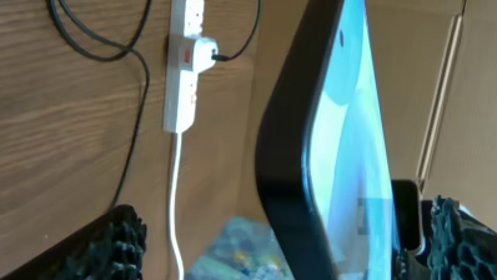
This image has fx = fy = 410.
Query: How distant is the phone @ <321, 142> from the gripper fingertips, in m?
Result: 0.038
